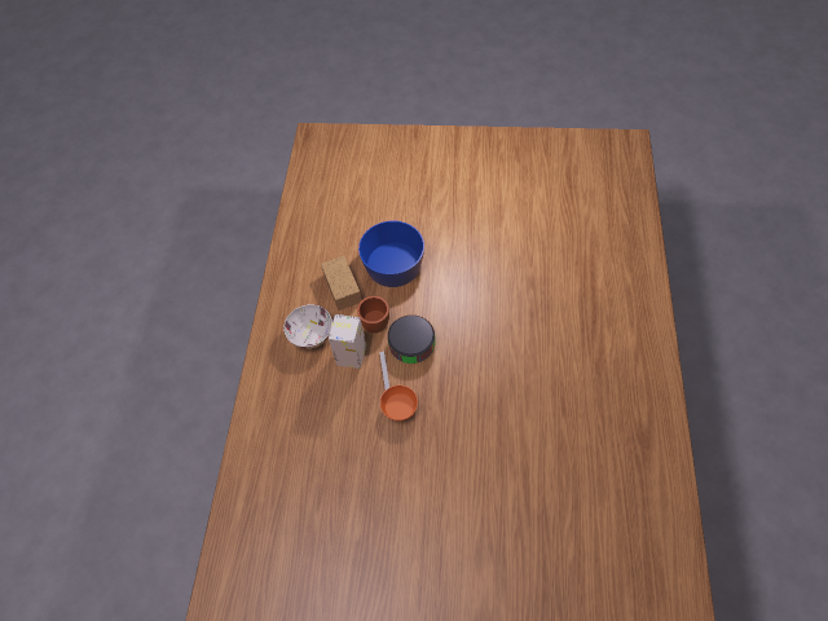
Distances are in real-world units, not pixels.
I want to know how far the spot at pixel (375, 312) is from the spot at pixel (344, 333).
141 millimetres
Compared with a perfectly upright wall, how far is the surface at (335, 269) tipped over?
90°
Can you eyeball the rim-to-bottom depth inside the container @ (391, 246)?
56 millimetres
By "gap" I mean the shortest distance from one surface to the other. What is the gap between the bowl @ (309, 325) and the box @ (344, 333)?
18 millimetres
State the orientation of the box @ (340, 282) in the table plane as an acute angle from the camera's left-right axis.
68°
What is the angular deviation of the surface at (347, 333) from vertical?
89°
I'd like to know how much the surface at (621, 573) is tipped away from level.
0°
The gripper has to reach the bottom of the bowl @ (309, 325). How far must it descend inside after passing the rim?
35 millimetres
